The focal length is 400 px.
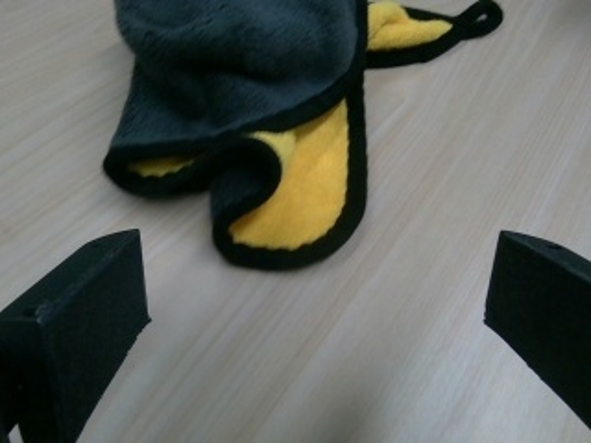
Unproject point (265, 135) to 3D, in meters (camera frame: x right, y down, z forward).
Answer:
(-0.014, -0.039, 0.182)

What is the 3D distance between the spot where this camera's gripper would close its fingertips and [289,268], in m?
0.057

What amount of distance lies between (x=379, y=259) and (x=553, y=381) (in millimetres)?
98

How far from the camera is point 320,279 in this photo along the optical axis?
166 millimetres

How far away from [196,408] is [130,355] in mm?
32

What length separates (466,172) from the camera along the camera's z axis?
206mm

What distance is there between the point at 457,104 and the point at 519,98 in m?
0.041

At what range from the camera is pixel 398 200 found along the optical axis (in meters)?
0.193

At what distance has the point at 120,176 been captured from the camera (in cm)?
18.0

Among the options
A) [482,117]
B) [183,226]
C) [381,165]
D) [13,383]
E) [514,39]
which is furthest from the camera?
[514,39]

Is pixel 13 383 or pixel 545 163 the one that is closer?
pixel 13 383

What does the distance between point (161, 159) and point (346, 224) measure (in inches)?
3.55

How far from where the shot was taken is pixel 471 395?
144 millimetres

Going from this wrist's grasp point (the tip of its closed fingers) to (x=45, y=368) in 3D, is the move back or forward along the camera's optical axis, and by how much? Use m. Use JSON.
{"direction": "back", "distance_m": 0.054}

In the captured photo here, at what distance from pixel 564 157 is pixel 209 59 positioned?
0.189m

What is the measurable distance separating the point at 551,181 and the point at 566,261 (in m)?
0.152

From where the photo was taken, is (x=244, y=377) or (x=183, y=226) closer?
(x=244, y=377)

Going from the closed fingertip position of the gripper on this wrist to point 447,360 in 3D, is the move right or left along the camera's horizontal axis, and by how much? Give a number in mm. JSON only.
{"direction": "right", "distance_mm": 51}

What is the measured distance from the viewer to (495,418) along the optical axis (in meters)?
0.141

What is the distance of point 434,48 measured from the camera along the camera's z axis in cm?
26.0

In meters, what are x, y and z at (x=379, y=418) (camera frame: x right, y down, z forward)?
(0.029, 0.067, 0.138)

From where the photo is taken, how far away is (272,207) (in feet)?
0.576

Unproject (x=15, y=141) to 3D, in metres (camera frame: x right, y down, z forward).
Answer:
(-0.144, -0.041, 0.198)

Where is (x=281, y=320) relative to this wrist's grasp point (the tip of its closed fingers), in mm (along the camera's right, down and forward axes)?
(-11, 32, 42)

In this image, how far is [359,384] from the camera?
0.472 ft

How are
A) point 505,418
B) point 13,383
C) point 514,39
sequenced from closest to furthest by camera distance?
point 13,383 → point 505,418 → point 514,39
